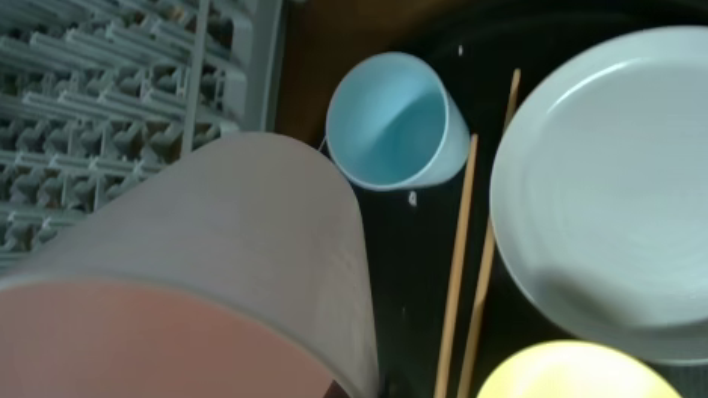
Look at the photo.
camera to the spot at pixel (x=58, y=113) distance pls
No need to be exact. Maybe 53 cm.
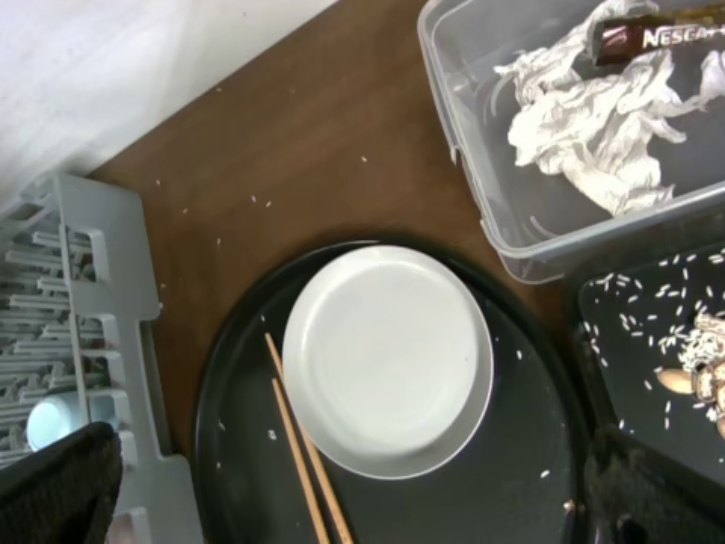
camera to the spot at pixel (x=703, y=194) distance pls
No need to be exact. Maybe 25 cm.
